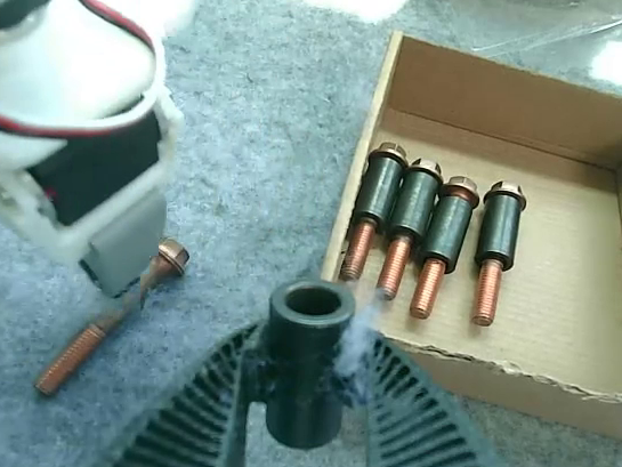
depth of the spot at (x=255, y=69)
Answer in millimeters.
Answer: Around 299 millimeters.
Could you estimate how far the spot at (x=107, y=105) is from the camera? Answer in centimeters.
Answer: Around 11.2 centimeters.
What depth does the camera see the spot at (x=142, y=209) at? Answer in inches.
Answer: Around 5.4 inches.
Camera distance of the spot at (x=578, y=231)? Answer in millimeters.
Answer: Around 264 millimeters.
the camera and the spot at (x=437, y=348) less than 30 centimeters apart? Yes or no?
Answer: Yes.
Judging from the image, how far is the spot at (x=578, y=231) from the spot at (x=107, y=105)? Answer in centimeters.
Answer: Around 23.9 centimeters.
